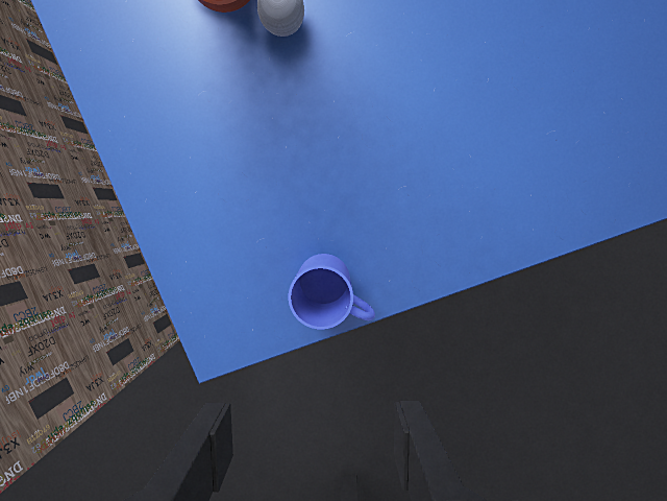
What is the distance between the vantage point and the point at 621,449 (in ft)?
4.811

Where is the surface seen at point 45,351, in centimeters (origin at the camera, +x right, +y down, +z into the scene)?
(-43.9, 15.3, 53.1)

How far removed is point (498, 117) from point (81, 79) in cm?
54.0

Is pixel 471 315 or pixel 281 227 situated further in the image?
pixel 471 315

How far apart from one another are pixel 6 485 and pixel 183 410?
113.2 centimetres

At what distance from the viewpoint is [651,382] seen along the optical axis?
142.8 cm

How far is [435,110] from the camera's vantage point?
0.450 m

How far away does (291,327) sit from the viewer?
0.488m

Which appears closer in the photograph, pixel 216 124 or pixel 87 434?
pixel 216 124

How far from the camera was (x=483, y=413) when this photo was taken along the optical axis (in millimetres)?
1452

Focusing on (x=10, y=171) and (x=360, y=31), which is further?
(x=10, y=171)

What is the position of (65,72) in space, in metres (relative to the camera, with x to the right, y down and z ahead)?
(-0.345, -0.228, 0.448)

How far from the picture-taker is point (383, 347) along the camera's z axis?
142.0cm

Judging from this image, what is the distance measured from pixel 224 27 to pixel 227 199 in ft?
0.705

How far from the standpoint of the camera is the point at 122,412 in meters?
1.466

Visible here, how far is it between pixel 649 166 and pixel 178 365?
1.553 metres

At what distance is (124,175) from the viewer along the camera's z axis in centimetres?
46.4
